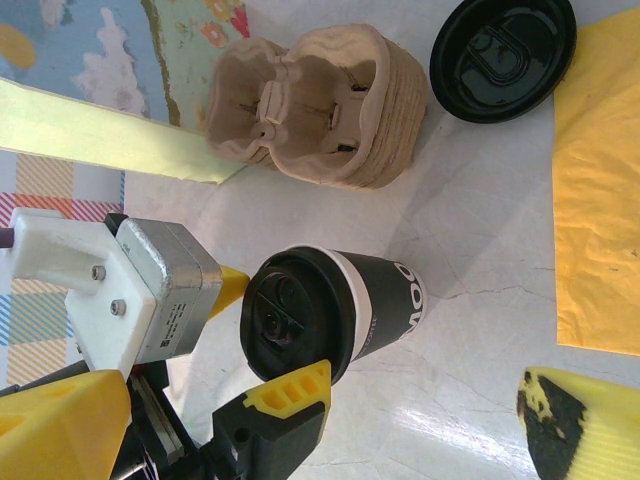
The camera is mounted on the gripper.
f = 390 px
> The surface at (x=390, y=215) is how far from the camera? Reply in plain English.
Relative to the camera, the surface at (x=390, y=215) sits at a depth of 13.2 in.
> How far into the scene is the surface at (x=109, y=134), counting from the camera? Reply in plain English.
The range from the camera to the surface at (x=109, y=134) is 14.1 in.
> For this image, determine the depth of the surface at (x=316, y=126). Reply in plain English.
The distance between the lens and the surface at (x=316, y=126) is 12.5 in.
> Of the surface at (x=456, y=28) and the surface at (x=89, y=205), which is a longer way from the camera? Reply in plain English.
Between the surface at (x=456, y=28) and the surface at (x=89, y=205), the greater distance from the camera belongs to the surface at (x=89, y=205).
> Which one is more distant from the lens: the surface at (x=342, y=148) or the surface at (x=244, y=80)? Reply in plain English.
When the surface at (x=342, y=148) and the surface at (x=244, y=80) are compared by camera distance, the farther is the surface at (x=244, y=80).
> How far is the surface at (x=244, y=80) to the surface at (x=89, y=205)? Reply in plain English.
The distance from the surface at (x=244, y=80) to the surface at (x=89, y=205) is 21.3 in.
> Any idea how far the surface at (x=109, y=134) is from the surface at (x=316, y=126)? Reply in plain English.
The estimated distance from the surface at (x=316, y=126) to the surface at (x=109, y=134) is 7.6 in.
